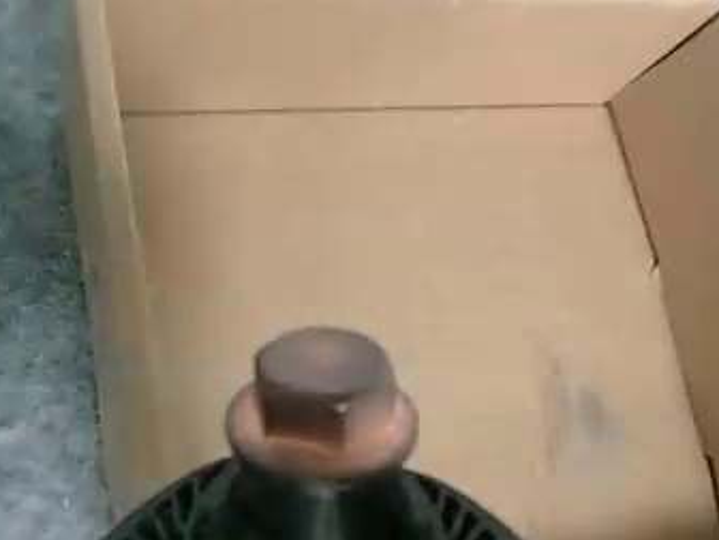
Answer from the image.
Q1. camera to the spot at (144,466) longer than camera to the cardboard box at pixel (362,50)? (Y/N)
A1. N

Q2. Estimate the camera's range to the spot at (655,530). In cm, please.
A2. 24 cm

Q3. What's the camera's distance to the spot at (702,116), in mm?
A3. 246 mm

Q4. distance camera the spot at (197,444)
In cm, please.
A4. 21 cm

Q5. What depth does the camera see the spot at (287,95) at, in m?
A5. 0.23 m

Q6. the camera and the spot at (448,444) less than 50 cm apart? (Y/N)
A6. Y

